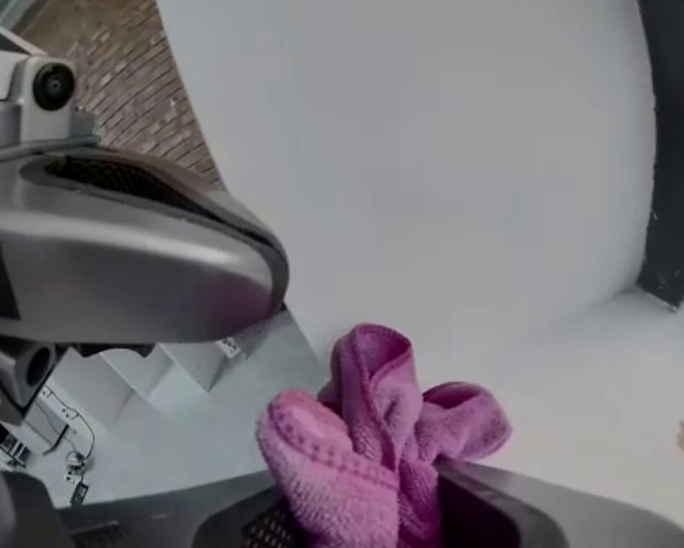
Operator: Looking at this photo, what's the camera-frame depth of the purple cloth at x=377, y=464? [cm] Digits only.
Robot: 6.0
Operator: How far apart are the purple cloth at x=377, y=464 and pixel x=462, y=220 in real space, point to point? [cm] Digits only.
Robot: 11.1
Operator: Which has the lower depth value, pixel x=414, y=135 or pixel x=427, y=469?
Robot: pixel x=427, y=469
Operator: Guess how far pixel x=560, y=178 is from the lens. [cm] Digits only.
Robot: 10.4
